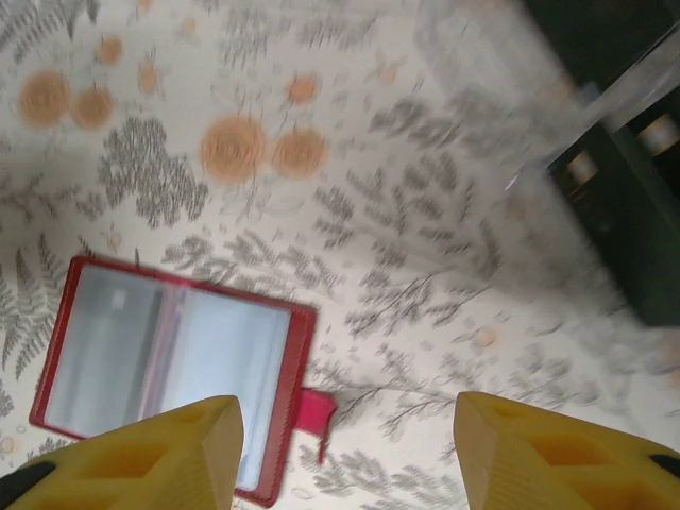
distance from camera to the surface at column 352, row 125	22.9 cm
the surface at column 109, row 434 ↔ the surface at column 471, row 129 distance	20.4 cm
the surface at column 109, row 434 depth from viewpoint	7.3 cm
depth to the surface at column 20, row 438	25.3 cm
